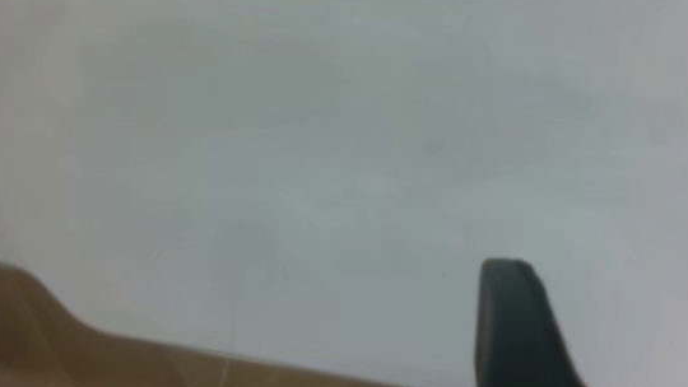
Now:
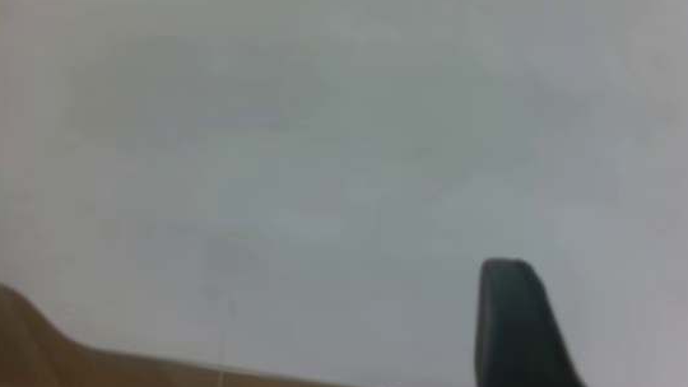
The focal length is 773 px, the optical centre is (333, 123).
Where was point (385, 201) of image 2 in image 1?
[395, 195]
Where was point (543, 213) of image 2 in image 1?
[553, 211]
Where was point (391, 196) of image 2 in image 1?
[402, 190]
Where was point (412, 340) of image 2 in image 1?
[418, 334]
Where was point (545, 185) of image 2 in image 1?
[557, 183]
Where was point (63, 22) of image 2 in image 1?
[78, 7]
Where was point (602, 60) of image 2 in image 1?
[616, 60]
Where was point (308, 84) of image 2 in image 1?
[322, 76]
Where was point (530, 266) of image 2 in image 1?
on the gripper
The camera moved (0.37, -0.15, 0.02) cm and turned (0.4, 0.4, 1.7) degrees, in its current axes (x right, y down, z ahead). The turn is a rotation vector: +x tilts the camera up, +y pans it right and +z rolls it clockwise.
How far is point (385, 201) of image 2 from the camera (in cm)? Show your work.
Match in image 1: (395, 195)
Lens distortion: small
With the camera's turn undone = (395, 195) rotated by (-0.4, -0.4, -1.7) degrees = (392, 199)
Disparity in x = 392 - 385 = 7 px, too small to triangulate
Estimated depth ≈ 43.2 cm
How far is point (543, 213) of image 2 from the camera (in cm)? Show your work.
Match in image 1: (553, 211)
Lens distortion: small
With the camera's turn undone = (553, 211) rotated by (-0.4, -0.4, -1.7) degrees = (550, 210)
Disparity in x = 550 - 543 = 7 px, too small to triangulate
Estimated depth ≈ 43.2 cm
